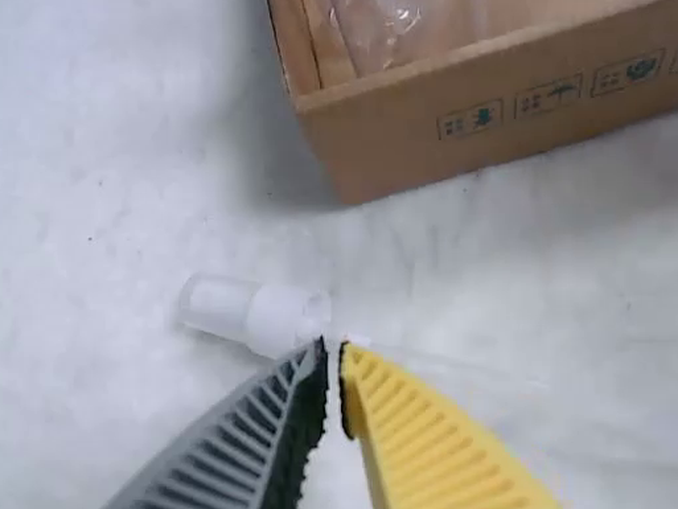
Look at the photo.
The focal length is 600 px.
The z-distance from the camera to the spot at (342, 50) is twenty-three centimetres.
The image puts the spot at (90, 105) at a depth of twenty-five centimetres.
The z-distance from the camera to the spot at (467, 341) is seventeen centimetres.
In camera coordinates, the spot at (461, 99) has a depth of sixteen centimetres.
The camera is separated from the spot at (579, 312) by seventeen centimetres.
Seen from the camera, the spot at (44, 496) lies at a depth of eighteen centimetres.
